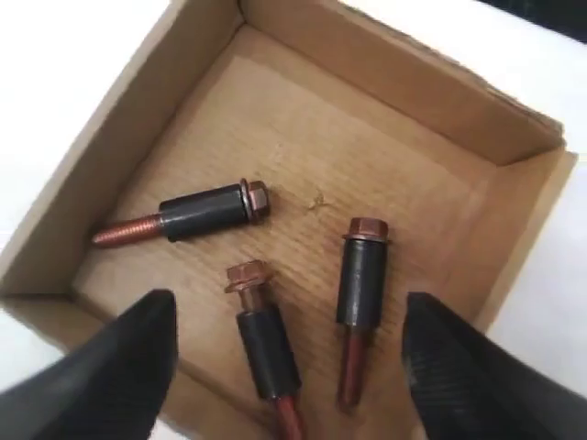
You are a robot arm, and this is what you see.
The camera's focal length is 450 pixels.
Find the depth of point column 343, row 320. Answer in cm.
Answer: 18.0 centimeters.
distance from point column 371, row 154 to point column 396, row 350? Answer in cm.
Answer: 8.7 centimeters.
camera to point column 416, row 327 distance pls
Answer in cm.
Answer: 10.4 centimeters.
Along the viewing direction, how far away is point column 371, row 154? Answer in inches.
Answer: 8.1 inches.
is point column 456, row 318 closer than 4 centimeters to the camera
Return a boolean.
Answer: False
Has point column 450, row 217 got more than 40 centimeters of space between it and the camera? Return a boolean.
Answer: False
